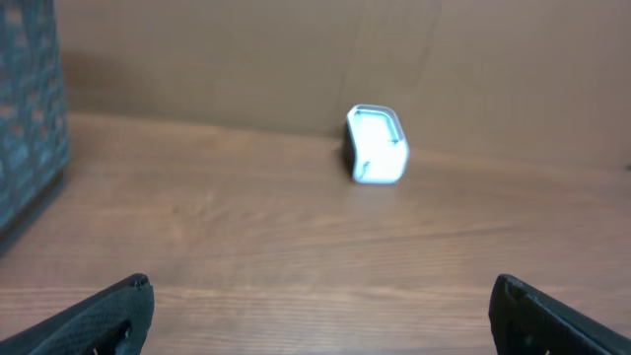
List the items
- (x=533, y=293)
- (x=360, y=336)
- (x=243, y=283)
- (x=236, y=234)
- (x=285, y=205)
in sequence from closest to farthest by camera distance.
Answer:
(x=533, y=293) → (x=360, y=336) → (x=243, y=283) → (x=236, y=234) → (x=285, y=205)

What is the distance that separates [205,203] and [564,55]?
73.9 cm

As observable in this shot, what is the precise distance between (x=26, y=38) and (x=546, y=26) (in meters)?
0.785

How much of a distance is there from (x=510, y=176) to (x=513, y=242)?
243 millimetres

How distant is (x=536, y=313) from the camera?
2.96 inches

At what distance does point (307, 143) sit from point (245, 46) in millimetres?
207

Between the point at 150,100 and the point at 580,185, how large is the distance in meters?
0.915

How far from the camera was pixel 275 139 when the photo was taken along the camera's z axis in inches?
24.64

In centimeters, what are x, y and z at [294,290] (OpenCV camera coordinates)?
(-2.4, 12.1, 34.6)

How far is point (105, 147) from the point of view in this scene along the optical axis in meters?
0.505

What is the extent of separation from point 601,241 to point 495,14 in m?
0.436

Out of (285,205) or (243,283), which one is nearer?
(243,283)

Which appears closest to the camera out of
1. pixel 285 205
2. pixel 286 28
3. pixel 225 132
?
pixel 285 205

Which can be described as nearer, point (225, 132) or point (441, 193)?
point (441, 193)

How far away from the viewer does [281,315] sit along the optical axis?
1.048 ft

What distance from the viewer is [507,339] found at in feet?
0.287

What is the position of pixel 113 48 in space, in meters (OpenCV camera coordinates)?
(-0.344, -0.220, 0.539)

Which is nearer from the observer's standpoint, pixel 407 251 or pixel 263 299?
pixel 263 299

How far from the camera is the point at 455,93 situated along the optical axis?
658 mm

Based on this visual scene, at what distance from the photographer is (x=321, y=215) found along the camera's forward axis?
1.506 feet

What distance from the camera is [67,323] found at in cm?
6.4

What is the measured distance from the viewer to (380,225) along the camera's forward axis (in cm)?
46.3

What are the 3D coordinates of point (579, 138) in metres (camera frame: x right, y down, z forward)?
(0.633, -0.096, 0.763)
